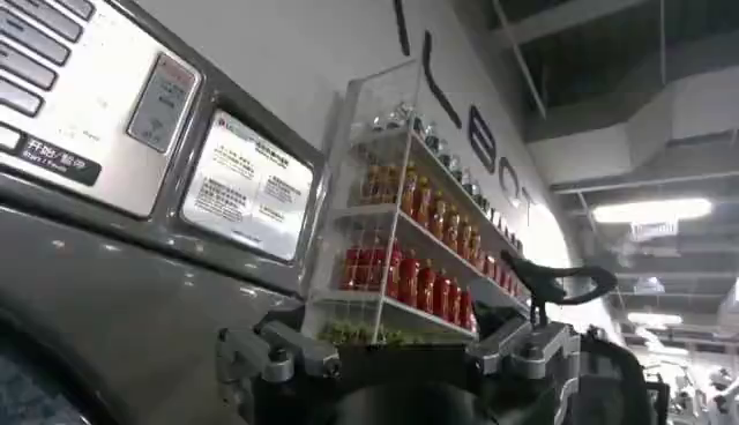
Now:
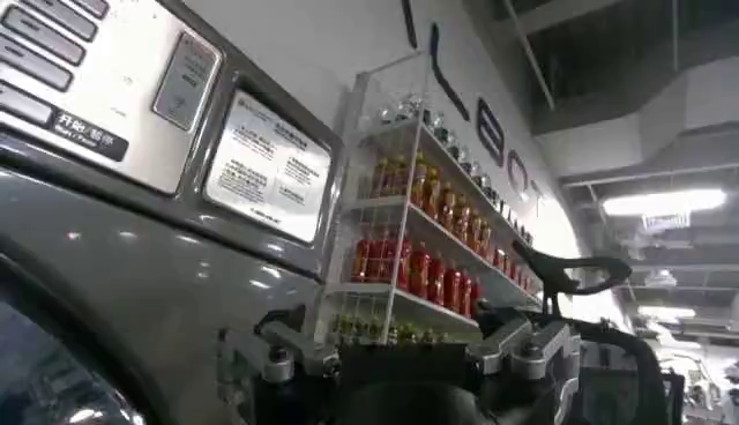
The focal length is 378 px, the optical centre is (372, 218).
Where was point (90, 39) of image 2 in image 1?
[62, 63]
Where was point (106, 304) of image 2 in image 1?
[75, 331]
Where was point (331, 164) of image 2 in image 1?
[314, 181]
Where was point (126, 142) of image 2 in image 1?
[99, 166]
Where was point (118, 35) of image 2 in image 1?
[92, 57]
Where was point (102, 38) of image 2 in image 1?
[75, 62]
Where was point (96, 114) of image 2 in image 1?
[67, 139]
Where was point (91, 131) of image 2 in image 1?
[62, 156]
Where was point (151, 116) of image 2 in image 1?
[126, 139]
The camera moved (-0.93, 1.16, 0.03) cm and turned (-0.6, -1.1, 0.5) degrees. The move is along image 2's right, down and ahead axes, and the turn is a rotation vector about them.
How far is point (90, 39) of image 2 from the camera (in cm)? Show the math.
Same point in image 1: (62, 63)
Lens distortion: small
With the camera's turn undone = (62, 63) rotated by (0.6, 1.1, -0.5) degrees = (71, 63)
Shift in y = 63 - 39 = 24 px
Pixels from centre = 63 - 218 = -155 px
Depth = (focal length · move down - pixels from centre · move ahead) / shift = (378 · 1.16 - (-155) · 0.03) / 24 = (438.48 - (-4.65)) / 24 = 443.13 / 24 = 18.5 cm
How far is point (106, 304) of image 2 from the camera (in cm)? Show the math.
Same point in image 1: (75, 331)
Lens distortion: small
With the camera's turn undone = (75, 331) rotated by (0.6, 1.1, -0.5) degrees = (88, 328)
Shift in y = 328 - 304 = 24 px
Pixels from centre = 328 - 218 = 110 px
Depth = (focal length · move down - pixels from centre · move ahead) / shift = (378 · 1.16 - 110 · 0.03) / 24 = (438.48 - 3.3) / 24 = 435.18 / 24 = 18.1 cm
